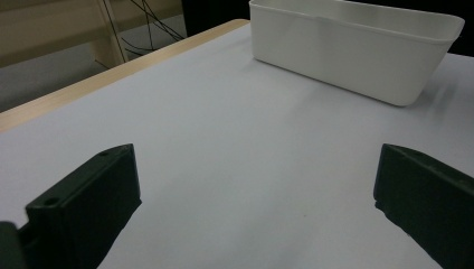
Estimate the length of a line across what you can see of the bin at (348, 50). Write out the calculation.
Physical size ≈ 25.9 cm
Edges: (252, 37), (440, 62)
Apparent size = √((440 − 252)² + (62 − 37)²) = 190 px
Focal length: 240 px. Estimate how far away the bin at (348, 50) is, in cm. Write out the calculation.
Depth = focal length × physical size / apparent size = 240 × 25.9 / 190 = 32.7 cm
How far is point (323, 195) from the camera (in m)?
0.228
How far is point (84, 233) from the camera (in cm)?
6.1
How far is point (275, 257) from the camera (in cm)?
18.7
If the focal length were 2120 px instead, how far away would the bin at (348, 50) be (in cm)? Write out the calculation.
Depth = focal length × physical size / apparent size = 2120 × 25.9 / 190 = 289.0 cm
